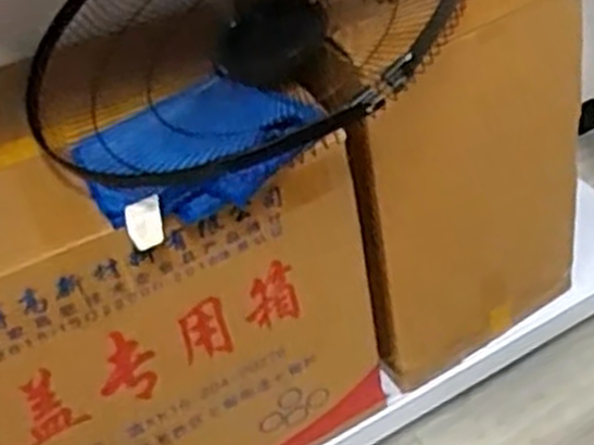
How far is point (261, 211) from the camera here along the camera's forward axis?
2.885ft

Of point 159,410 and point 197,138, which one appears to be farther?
point 159,410

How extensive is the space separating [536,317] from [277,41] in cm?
61.3

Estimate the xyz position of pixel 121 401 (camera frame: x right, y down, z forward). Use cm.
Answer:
(-17.3, 18.0, 93.9)

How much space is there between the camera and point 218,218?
0.87 m

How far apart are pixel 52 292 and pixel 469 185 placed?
0.47 meters

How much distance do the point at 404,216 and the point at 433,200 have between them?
41 millimetres

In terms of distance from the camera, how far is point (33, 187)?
92.4cm

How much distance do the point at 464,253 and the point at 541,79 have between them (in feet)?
0.78

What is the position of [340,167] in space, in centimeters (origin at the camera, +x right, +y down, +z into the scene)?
(4.8, -5.8, 90.8)

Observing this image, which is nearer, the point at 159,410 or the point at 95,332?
the point at 95,332

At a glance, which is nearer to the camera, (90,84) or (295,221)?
(295,221)

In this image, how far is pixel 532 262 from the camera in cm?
115.6

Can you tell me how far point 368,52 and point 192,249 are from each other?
0.848 ft

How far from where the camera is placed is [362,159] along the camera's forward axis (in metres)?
0.92

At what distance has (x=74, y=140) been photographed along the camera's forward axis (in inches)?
37.58

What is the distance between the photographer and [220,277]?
0.91 meters

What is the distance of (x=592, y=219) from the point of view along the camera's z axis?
1.32 meters

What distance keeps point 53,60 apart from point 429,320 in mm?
552

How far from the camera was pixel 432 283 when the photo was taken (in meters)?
1.06

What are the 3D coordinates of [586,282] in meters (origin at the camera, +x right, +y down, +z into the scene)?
(0.444, 0.093, 1.276)
